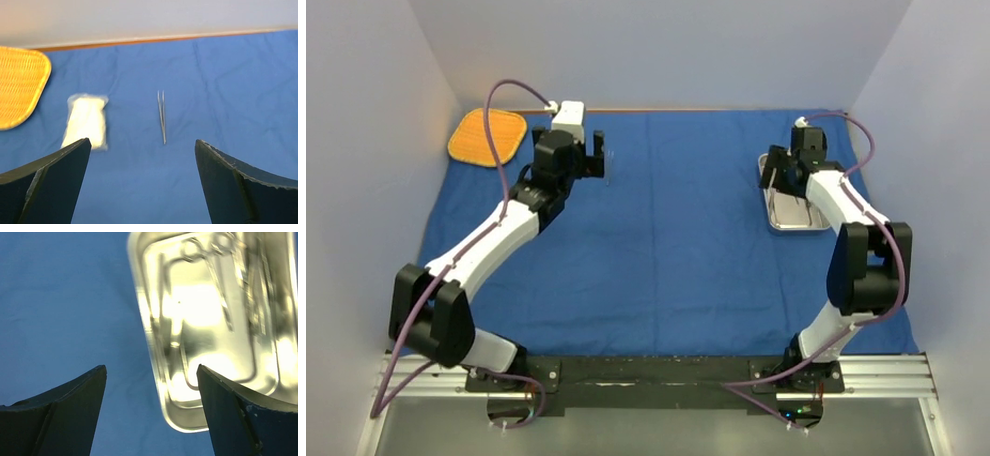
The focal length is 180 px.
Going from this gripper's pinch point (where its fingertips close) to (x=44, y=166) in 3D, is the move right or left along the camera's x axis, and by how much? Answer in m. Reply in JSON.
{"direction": "left", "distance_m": 0.044}

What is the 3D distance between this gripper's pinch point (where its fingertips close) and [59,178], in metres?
0.066

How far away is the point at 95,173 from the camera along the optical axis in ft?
1.133

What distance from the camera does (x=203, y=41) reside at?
1.548 ft

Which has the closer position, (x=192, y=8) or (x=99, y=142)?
(x=99, y=142)

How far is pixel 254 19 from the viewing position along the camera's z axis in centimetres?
47.5

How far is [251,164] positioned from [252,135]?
0.199ft

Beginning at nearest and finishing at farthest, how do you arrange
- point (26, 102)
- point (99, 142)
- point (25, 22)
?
point (99, 142), point (26, 102), point (25, 22)

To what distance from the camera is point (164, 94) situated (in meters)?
0.412

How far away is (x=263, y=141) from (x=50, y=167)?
1.301 feet

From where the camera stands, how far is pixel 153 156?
358 millimetres

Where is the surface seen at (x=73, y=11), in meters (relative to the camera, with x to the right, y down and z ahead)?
(-0.181, -0.236, 0.414)

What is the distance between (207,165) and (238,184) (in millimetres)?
39

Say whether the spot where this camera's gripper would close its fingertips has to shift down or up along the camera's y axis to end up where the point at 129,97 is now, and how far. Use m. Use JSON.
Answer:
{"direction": "up", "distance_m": 0.061}

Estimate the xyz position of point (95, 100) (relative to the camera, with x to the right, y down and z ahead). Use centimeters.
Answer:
(-11.8, -2.7, 38.0)

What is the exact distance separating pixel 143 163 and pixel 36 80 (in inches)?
12.05

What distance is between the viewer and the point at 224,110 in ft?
1.300

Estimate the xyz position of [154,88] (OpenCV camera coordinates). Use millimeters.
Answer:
(5, -57, 418)

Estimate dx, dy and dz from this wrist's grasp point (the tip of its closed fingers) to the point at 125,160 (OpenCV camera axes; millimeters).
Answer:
(-45, 68, 207)

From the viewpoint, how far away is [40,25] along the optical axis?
43.9 cm

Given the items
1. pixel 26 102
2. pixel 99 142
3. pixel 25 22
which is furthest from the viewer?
pixel 25 22

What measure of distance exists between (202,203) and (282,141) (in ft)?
0.687

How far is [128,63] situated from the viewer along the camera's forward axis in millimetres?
445

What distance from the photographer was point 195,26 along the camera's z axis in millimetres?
482

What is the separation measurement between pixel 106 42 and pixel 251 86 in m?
0.377

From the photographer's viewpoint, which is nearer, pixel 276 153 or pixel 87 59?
pixel 276 153

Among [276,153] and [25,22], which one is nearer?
[276,153]
